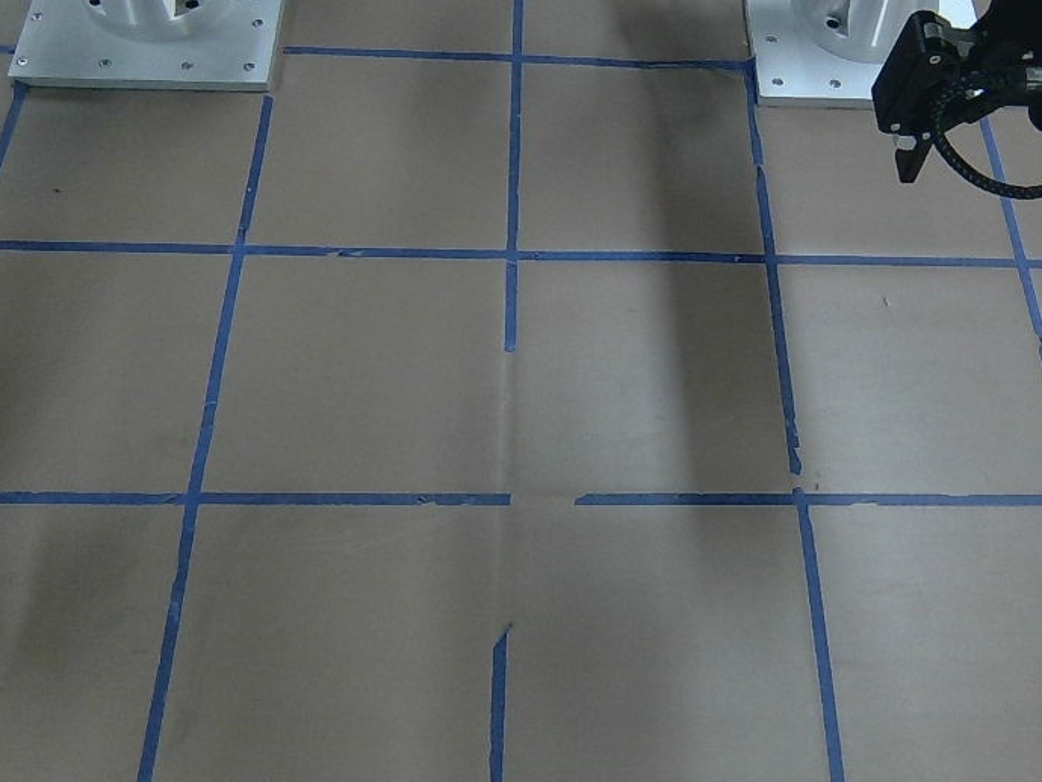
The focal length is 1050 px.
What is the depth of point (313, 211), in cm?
98.7
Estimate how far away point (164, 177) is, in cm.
99.5
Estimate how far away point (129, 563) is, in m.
0.813
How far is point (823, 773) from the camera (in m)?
0.763
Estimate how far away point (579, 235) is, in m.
0.986
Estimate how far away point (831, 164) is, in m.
1.041
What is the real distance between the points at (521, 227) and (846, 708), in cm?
50.0
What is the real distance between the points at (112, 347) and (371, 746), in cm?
41.1
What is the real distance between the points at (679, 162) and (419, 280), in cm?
28.3
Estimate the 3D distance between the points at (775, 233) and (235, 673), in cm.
59.9
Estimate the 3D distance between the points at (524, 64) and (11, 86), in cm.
50.6
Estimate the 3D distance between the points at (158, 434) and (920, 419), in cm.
63.9
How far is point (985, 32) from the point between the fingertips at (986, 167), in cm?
10.5
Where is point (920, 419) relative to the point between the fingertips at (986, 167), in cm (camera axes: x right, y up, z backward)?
6.3, -16.3, -32.1
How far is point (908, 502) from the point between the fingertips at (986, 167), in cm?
36.8
